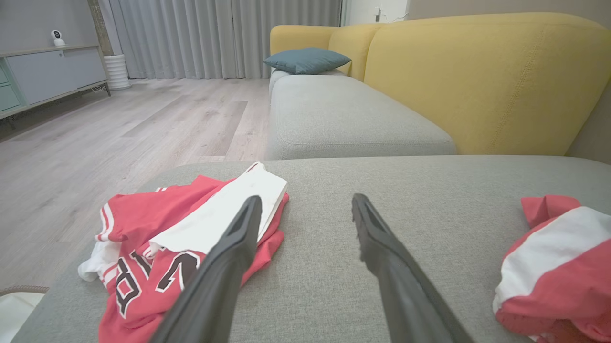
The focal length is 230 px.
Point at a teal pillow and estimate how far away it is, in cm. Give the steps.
Location: (312, 60)
Edges: (264, 60), (350, 60)
Apparent size = 350 - 264 = 86 px
True size: about 65.0 cm
Depth = focal length * true size / apparent size = 230 * 65.0 / 86 = 173.8 cm
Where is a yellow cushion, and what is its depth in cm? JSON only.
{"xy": [499, 74], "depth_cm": 59.2}
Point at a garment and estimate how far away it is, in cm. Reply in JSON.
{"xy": [552, 299], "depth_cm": 16.0}
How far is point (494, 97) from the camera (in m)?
0.613
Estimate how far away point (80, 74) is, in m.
2.000
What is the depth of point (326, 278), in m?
0.233
